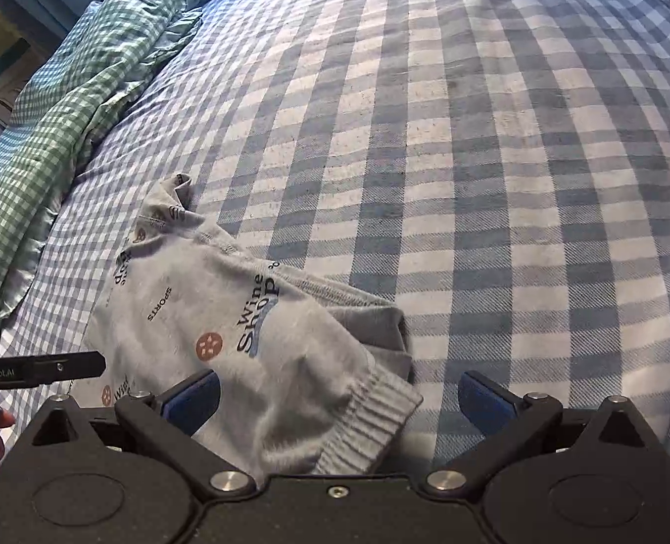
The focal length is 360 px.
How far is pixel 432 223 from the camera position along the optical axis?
0.709 feet

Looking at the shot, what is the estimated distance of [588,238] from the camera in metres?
0.172

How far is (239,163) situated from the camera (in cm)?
31.9

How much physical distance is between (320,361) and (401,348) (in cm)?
4.1

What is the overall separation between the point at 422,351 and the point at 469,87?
209 mm

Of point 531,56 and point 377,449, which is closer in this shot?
point 377,449

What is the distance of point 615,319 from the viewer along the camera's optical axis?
148 millimetres

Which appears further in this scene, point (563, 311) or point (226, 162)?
point (226, 162)

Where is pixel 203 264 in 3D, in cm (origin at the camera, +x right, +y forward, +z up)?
(-8.4, 22.7, 0.5)

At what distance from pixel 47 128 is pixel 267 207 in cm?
53.4

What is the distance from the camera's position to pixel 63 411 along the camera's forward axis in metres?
0.070

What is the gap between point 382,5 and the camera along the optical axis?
1.228 feet

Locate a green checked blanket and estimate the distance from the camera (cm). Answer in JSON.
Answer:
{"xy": [48, 142], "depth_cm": 45.4}

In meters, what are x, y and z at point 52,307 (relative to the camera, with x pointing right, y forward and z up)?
(-0.369, 0.379, -0.042)

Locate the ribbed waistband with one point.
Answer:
(369,424)

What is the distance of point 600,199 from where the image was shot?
177 mm

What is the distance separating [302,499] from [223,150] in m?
0.345

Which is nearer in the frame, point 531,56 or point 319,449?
point 319,449

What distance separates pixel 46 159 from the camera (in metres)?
0.450

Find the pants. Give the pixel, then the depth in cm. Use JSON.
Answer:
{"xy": [216, 320], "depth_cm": 20.2}
